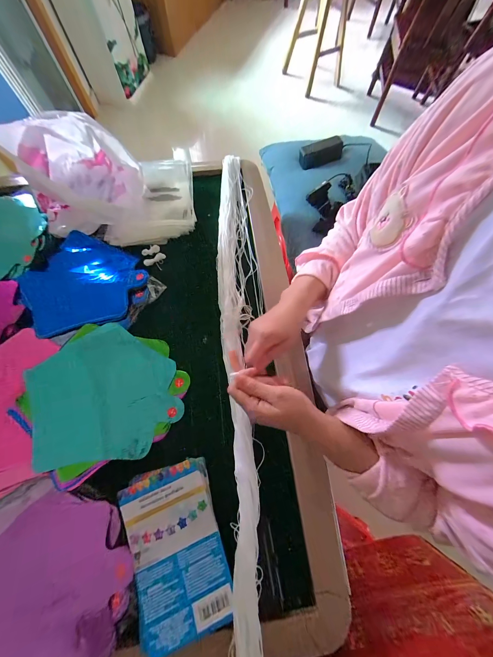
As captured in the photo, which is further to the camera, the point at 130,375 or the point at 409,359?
the point at 130,375

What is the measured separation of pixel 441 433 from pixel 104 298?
0.540 metres

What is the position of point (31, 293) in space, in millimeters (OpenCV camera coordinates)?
(-435, -70, 466)

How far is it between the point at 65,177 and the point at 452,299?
0.790 metres

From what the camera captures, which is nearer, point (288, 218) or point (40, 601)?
point (40, 601)

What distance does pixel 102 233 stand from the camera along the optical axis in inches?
20.57

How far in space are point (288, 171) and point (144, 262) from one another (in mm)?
633

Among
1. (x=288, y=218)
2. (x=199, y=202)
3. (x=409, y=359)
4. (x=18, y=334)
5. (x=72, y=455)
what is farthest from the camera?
(x=288, y=218)

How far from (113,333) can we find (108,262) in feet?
0.548

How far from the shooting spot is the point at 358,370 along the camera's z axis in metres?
0.290

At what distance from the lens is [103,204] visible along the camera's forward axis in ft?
1.552

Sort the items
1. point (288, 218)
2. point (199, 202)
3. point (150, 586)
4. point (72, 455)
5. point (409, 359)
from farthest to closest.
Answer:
point (288, 218) → point (199, 202) → point (72, 455) → point (150, 586) → point (409, 359)

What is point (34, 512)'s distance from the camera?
33.4cm

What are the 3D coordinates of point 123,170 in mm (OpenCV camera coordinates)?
(-293, -377, 550)

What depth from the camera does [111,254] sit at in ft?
1.636

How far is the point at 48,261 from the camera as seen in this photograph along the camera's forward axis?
0.496 m

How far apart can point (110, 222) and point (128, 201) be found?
0.217ft

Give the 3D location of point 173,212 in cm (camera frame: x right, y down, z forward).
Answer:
(-17.0, -26.8, 53.4)

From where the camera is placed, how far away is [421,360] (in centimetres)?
22.0

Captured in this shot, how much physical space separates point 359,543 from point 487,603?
20.8cm

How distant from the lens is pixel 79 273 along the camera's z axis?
19.04 inches

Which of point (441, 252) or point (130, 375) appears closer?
point (441, 252)

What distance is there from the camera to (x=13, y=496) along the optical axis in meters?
0.331
